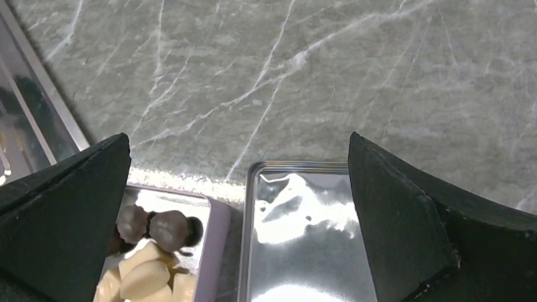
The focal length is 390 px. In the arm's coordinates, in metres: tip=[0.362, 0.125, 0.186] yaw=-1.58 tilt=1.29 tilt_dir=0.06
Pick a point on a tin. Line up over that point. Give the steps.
Tin: pixel (305, 257)
Spot straight below the gripper: (303, 206)
Error right in the picture ≈ -0.001 m
Error up in the picture ≈ -0.037 m
Picture right, in the arm's axes = (cos(yaw), sin(yaw)) = (cos(-1.58), sin(-1.58)) = (-0.009, -1.000)
Picture up, in the arm's axes = (-sin(yaw), cos(yaw)) = (1.000, -0.009)
Move = error right × picture right + error up × picture up = -0.001 × (-0.009, -1.000) + (-0.037) × (1.000, -0.009) = (-0.037, 0.001) m
Target = tip + move = (0.362, 0.125) + (-0.037, 0.001) = (0.325, 0.126) m
Distance to move = √((-0.037)² + 0.001²) = 0.037 m
Lined up to begin with (within 0.02 m)? 0.037 ≥ 0.02, so no
